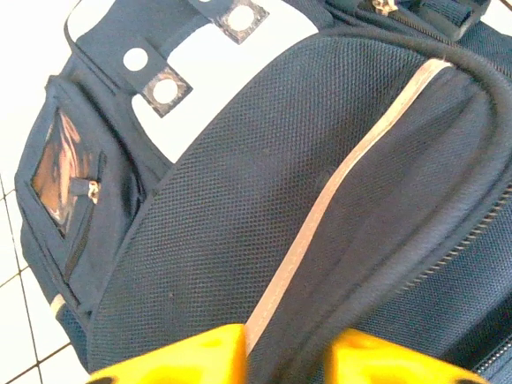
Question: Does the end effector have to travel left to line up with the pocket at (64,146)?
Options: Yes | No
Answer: Yes

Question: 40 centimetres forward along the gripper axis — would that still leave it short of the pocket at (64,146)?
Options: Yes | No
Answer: No

